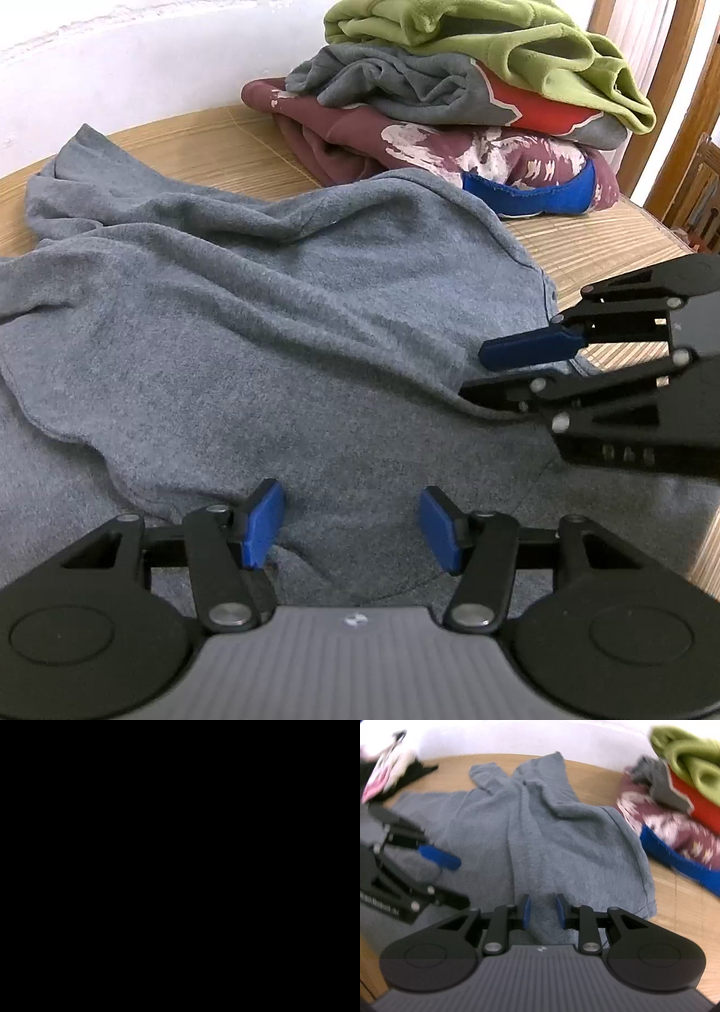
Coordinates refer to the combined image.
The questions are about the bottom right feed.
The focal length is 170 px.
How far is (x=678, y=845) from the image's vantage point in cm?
16.2

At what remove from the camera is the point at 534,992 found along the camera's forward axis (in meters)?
0.039

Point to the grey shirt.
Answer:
(562, 845)

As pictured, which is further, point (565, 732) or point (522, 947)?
point (565, 732)

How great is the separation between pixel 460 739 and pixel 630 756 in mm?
705

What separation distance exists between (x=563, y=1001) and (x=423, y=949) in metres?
0.055

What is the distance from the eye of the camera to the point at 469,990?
3.7cm

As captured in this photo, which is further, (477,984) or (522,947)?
(522,947)

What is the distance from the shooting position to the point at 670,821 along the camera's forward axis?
0.514 feet

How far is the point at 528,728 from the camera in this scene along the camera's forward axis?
1.369 ft

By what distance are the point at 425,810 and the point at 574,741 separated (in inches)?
18.99

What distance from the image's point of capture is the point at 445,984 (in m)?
0.037

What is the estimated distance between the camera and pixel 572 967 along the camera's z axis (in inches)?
1.89

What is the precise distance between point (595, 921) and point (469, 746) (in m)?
0.812

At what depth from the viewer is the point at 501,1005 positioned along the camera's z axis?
0.110 ft

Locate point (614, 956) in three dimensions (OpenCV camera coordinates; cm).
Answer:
(2.6, 3.1, 5.1)

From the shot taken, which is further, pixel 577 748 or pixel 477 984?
pixel 577 748

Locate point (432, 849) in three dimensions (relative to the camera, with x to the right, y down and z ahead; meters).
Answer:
(-0.126, -0.025, 0.158)
